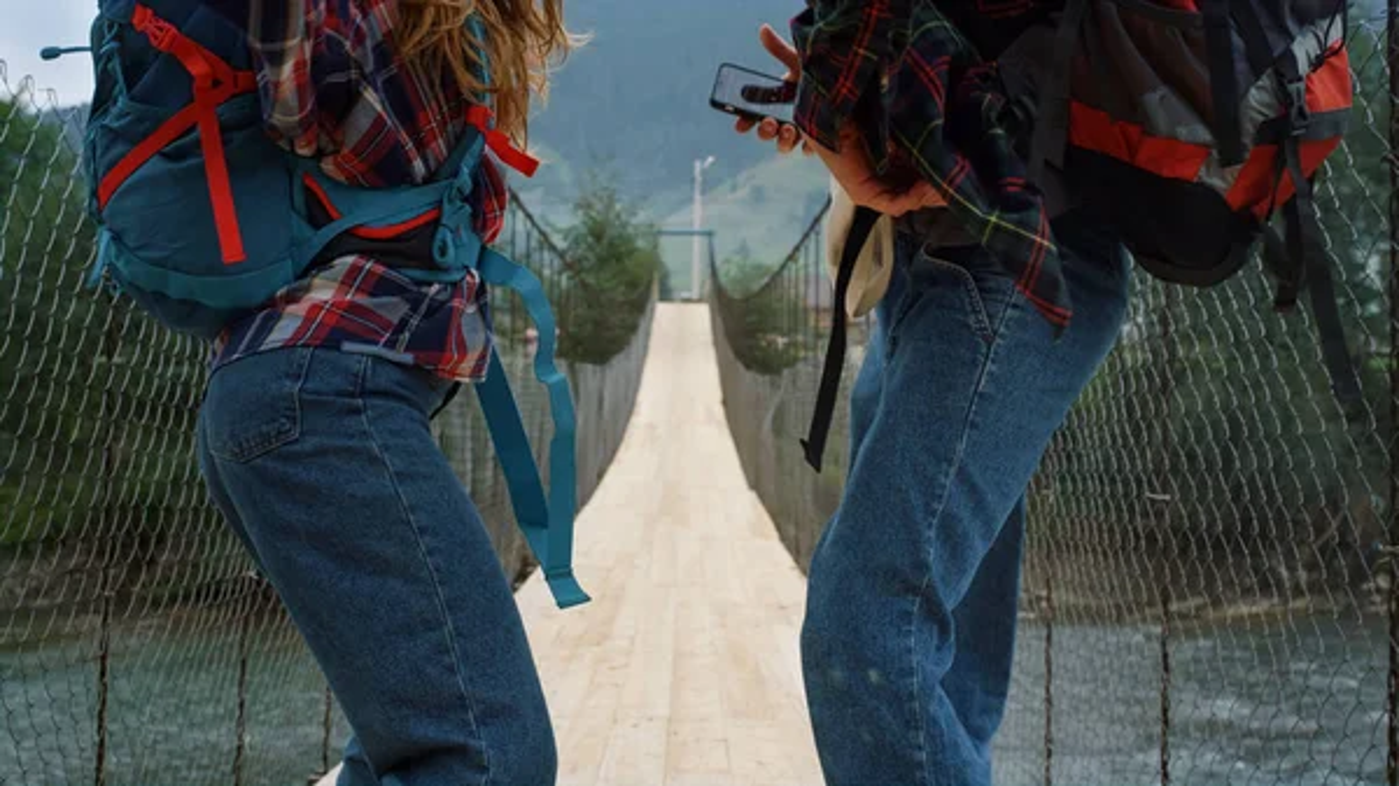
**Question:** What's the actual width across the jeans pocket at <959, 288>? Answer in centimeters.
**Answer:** About 10.4 centimeters.

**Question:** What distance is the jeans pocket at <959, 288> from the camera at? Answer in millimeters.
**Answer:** Somewhere near 2004 millimeters.

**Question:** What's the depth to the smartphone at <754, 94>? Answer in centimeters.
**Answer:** About 219.4 centimeters from the camera.

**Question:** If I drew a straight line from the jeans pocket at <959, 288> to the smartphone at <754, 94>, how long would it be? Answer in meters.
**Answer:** Best guess: 0.349 meters.

